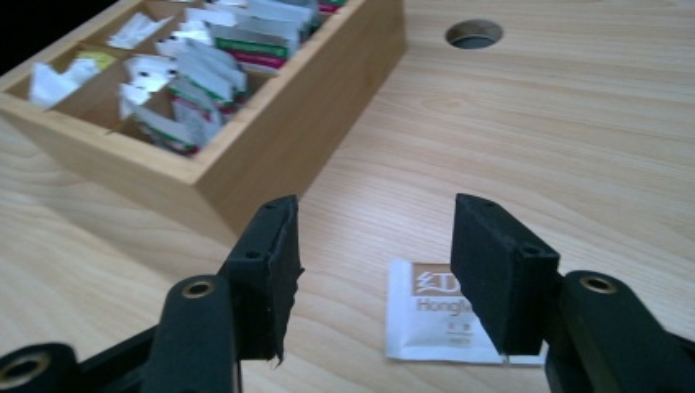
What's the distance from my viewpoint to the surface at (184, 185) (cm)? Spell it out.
Sixteen centimetres.

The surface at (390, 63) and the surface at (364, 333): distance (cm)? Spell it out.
Twenty-two centimetres.

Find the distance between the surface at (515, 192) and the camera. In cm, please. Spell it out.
Twenty-one centimetres.

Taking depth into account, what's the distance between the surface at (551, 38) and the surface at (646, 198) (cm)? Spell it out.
Seventeen centimetres.

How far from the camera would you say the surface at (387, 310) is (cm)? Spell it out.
Eighteen centimetres.

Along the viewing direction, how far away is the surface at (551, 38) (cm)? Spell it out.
Twenty-nine centimetres.

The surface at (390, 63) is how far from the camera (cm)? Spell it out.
Thirty centimetres.

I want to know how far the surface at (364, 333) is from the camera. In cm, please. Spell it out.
Eighteen centimetres.

